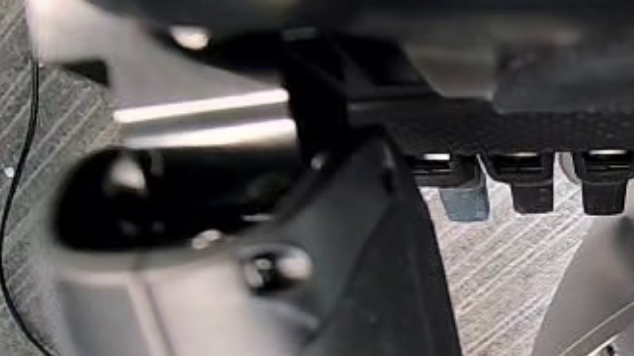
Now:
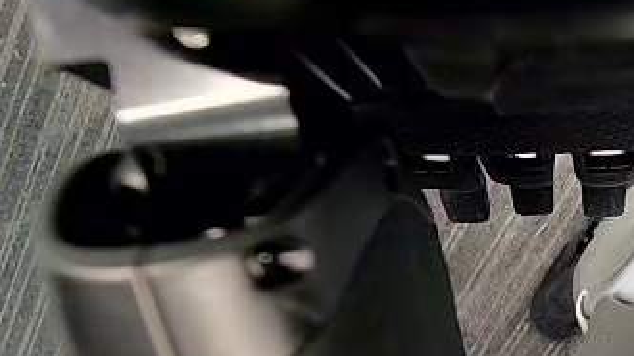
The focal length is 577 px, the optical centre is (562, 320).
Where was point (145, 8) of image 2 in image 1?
on the gripper
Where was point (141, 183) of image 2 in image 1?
on the gripper
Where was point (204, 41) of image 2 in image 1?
on the gripper
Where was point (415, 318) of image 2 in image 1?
on the gripper
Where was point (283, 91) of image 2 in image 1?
on the gripper
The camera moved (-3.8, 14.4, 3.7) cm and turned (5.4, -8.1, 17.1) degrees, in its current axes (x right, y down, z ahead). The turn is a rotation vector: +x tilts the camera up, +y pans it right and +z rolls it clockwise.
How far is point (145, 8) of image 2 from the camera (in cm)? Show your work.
In image 1: it moves with the camera, so can't triangulate
Depth by eye ≈ 4.6 cm
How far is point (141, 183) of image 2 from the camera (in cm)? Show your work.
In image 1: it moves with the camera, so can't triangulate
Depth by eye ≈ 5.2 cm
